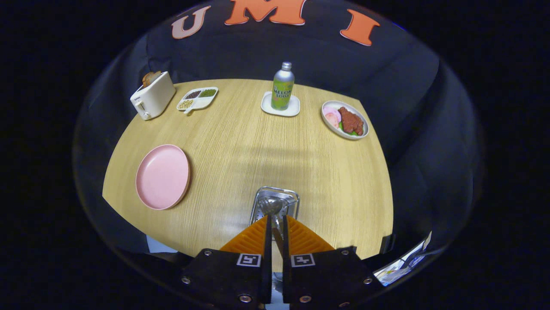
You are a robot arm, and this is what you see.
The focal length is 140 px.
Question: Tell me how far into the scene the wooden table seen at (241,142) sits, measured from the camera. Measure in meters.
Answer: About 0.380m

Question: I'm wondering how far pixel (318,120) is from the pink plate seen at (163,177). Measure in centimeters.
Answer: About 52.8cm

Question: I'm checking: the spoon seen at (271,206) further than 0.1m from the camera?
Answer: Yes

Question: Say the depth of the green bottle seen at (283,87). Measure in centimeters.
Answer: About 35.3cm

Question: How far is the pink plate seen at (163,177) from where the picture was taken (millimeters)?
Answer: About 293mm

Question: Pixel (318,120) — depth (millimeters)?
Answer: About 449mm

